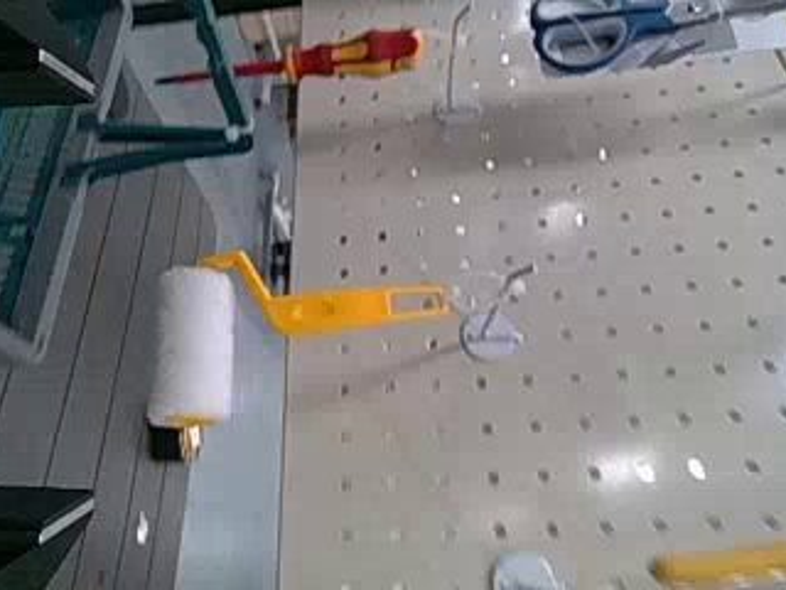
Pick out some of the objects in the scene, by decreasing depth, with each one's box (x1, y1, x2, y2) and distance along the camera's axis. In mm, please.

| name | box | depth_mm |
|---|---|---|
| white pegboard hook | [435, 0, 481, 123] | 442 |
| red yellow screwdriver | [157, 30, 425, 84] | 374 |
| white pegboard hook | [459, 266, 535, 361] | 349 |
| yellow tool handle | [201, 251, 449, 334] | 279 |

